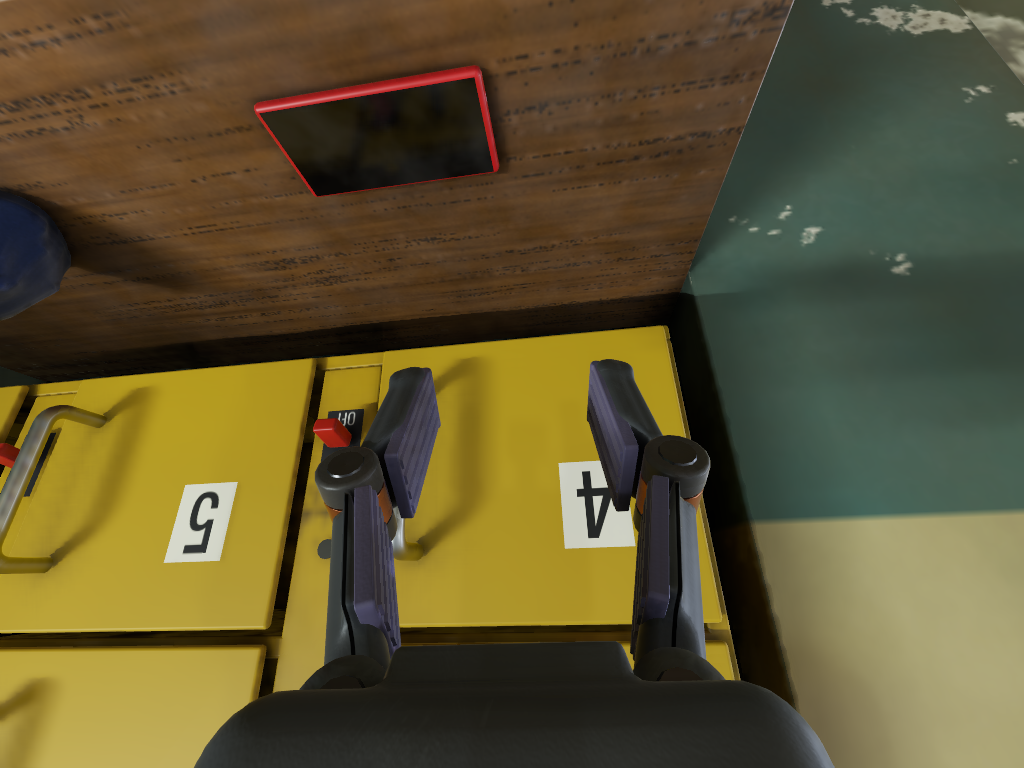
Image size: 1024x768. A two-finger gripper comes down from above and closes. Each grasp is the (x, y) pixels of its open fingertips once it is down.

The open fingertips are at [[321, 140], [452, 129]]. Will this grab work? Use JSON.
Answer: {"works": false, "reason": "too_narrow"}

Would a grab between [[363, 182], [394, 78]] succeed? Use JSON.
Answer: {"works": false, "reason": "too_narrow"}

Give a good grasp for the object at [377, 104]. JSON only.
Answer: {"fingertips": [[354, 61], [410, 189]]}

